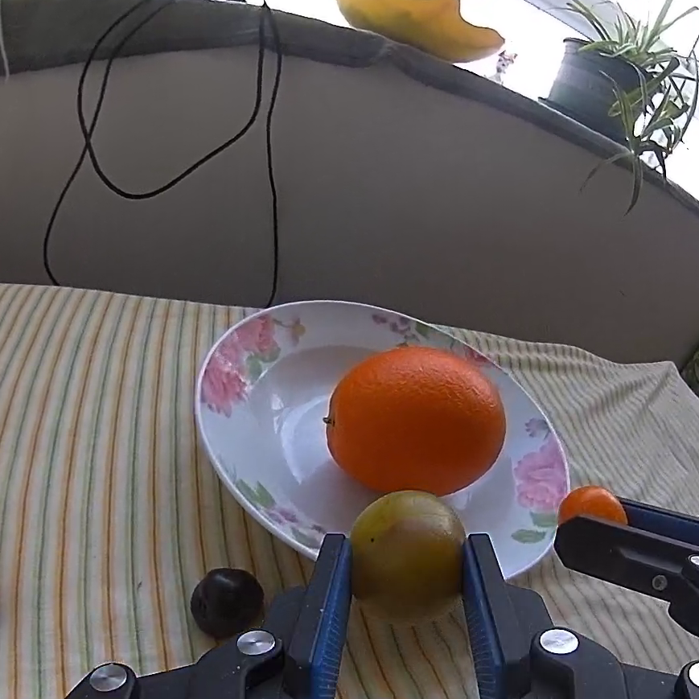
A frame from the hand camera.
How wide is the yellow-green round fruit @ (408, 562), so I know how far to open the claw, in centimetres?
3 centimetres
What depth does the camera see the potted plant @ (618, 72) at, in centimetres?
41 centimetres
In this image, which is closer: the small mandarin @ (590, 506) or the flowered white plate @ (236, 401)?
The small mandarin
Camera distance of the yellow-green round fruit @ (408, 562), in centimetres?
11 centimetres
